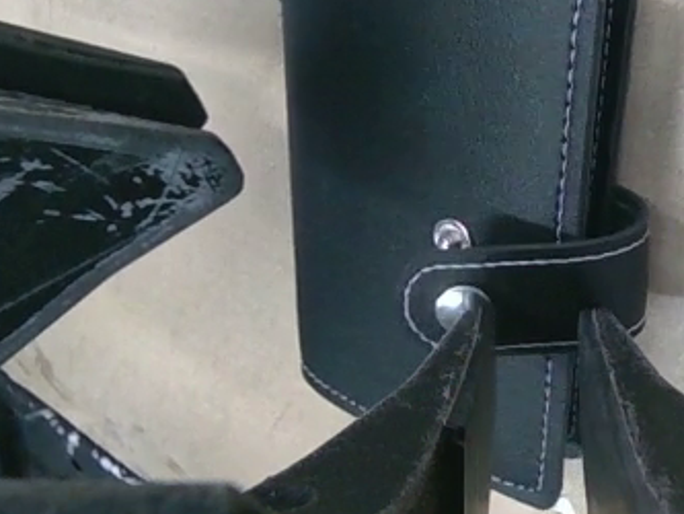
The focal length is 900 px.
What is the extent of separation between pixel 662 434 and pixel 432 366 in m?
0.037

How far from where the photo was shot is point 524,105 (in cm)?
14.5

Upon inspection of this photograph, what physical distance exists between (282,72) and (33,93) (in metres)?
0.054

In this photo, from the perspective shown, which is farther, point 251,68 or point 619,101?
point 251,68

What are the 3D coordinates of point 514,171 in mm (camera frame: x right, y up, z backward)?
(30, 15, -151)

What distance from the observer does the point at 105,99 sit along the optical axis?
18.5 cm

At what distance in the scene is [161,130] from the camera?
0.162 metres

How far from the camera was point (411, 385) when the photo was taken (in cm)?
10.9

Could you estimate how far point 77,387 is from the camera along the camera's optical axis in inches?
13.82

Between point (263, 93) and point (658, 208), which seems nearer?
point (658, 208)

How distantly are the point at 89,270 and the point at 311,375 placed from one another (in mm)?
66

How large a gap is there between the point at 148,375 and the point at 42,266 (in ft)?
0.489

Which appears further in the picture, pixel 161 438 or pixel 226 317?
pixel 161 438

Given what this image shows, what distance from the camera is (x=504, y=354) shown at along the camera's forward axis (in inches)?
6.30

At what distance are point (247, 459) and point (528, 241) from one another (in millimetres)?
160

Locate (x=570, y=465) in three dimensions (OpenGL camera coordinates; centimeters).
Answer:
(4.9, -4.5, -18.9)

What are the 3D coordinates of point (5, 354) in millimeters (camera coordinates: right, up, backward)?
(-55, -16, -168)

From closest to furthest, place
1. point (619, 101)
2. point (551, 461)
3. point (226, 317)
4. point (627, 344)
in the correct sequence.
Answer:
1. point (627, 344)
2. point (619, 101)
3. point (551, 461)
4. point (226, 317)

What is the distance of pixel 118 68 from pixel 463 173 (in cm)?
7.1

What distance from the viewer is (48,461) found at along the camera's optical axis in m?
0.386

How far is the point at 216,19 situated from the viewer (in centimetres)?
22.0

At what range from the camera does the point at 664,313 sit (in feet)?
0.520

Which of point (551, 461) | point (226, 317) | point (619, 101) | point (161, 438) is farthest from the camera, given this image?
point (161, 438)
